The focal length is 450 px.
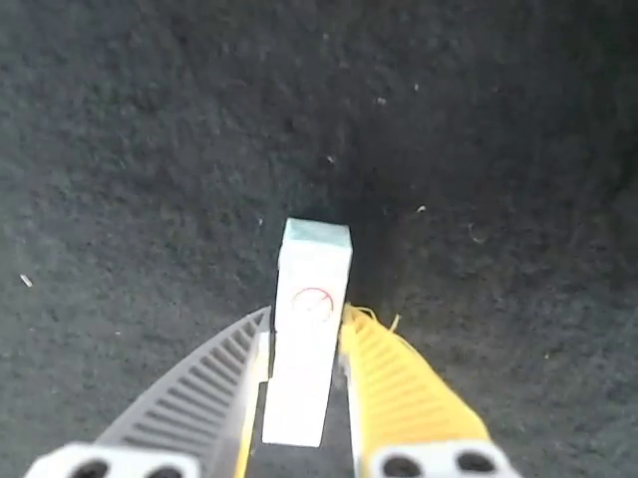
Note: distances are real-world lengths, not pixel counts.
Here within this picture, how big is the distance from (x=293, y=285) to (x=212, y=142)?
46 mm

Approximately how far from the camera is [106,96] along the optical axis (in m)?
0.122

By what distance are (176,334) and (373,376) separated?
8.0 centimetres

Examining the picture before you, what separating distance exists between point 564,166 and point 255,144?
0.085 metres

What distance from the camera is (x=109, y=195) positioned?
0.135 meters

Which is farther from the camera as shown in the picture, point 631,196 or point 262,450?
point 262,450

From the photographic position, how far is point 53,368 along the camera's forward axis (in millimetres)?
167

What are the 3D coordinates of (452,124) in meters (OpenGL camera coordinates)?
(0.039, 0.030, -0.122)

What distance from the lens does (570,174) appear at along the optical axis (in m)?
0.127

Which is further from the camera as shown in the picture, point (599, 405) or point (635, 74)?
point (599, 405)

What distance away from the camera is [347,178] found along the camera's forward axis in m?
0.130

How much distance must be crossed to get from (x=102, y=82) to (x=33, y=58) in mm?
19

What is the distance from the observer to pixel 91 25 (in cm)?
11.5

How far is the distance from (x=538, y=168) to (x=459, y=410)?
72mm

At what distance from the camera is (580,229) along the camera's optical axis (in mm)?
133

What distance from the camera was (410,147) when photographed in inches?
4.93

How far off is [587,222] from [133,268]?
139 millimetres

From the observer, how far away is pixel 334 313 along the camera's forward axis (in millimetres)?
121

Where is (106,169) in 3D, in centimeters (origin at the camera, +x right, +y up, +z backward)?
(-5.8, 1.9, -13.1)

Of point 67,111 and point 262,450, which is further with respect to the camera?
point 262,450

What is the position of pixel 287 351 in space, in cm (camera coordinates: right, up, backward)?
(-0.6, -3.2, -12.6)
